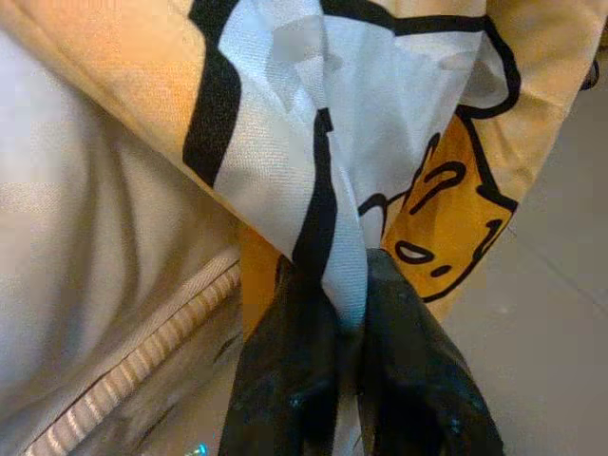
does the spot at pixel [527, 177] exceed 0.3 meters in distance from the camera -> no
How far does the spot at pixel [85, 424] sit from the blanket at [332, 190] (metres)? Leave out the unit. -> 0.10
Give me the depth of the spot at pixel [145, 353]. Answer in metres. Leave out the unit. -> 0.11
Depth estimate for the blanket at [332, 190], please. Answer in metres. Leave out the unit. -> 0.06
